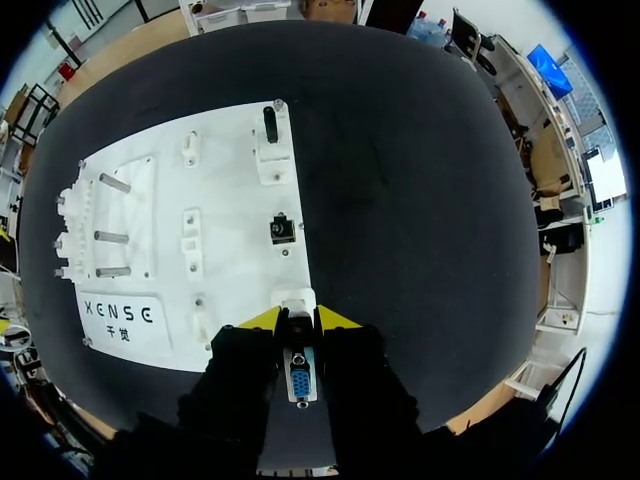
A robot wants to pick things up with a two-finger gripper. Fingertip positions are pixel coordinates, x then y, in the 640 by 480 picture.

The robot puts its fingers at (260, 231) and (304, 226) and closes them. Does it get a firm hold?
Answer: Yes

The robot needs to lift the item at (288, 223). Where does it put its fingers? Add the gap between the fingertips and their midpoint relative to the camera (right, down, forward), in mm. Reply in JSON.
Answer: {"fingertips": [[258, 233], [307, 230]], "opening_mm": 38, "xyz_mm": [-20, -2, 161]}

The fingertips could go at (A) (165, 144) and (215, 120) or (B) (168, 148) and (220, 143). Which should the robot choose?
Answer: B

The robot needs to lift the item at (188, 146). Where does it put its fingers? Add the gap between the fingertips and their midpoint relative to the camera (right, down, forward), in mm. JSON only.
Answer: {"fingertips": [[177, 146], [208, 141]], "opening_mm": 34, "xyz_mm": [-109, -85, 165]}

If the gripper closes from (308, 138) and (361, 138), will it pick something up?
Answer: No

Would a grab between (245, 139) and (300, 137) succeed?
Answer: Yes

